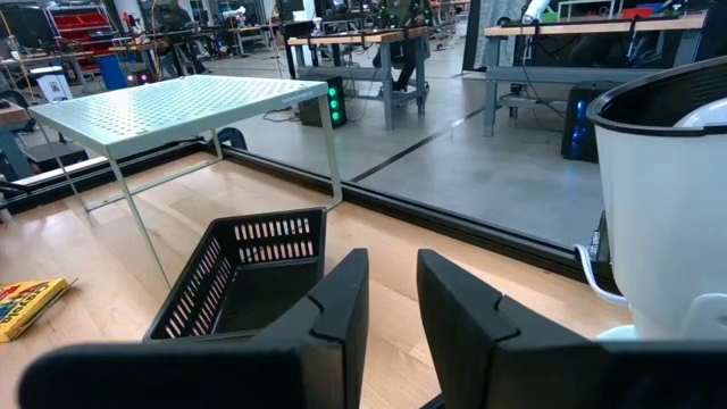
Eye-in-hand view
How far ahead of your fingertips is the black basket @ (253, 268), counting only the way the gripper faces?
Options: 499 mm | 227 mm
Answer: 227 mm
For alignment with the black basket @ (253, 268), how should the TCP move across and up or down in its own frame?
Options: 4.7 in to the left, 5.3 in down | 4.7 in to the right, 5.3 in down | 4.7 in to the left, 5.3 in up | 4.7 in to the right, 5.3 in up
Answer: 4.7 in to the left, 5.3 in down
